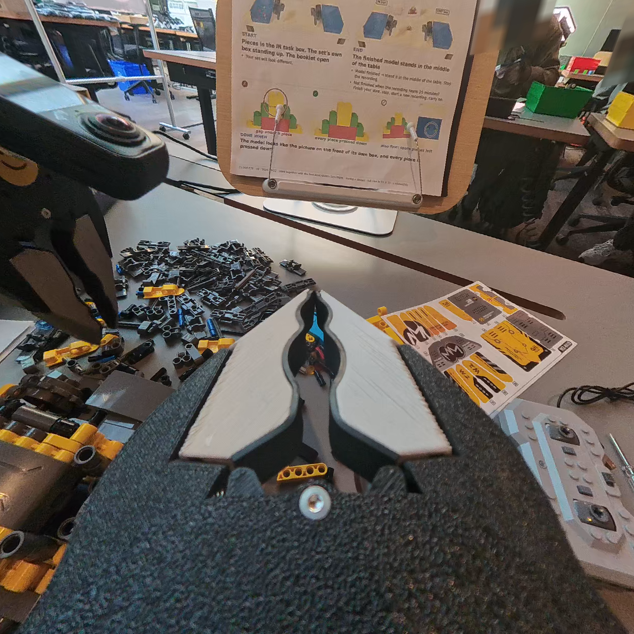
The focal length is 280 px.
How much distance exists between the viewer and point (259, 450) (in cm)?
6.4

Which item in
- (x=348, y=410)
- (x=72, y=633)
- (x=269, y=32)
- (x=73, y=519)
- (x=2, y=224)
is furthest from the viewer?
(x=269, y=32)

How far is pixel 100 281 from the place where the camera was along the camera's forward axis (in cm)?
22.6

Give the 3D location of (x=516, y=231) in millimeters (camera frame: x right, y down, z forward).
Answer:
(1366, -581, 1949)

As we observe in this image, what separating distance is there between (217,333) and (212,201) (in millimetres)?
314

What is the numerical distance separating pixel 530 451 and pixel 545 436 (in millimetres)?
17

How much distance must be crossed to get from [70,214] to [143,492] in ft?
0.73

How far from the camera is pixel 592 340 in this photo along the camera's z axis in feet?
1.04

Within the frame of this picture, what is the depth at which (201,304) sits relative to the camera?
1.010 ft

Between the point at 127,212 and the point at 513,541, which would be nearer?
the point at 513,541

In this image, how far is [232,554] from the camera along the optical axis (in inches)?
1.75

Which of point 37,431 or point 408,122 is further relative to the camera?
point 408,122

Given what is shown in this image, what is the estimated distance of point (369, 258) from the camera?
40.1 cm

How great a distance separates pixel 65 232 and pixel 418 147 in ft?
1.24

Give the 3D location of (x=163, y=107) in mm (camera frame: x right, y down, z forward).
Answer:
(-2070, -2833, 3891)

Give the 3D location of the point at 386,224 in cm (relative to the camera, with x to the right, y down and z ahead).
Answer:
(11.5, -15.4, 47.4)

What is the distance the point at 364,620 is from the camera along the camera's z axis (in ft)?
0.12

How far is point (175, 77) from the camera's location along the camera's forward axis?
187.8 cm

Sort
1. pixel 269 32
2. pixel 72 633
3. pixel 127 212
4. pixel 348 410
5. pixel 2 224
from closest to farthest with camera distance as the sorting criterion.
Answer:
pixel 72 633 → pixel 348 410 → pixel 2 224 → pixel 269 32 → pixel 127 212

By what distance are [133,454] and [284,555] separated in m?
0.04

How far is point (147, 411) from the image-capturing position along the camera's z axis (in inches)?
6.31

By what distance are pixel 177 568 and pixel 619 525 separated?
0.771ft

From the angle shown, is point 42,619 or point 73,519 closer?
point 42,619
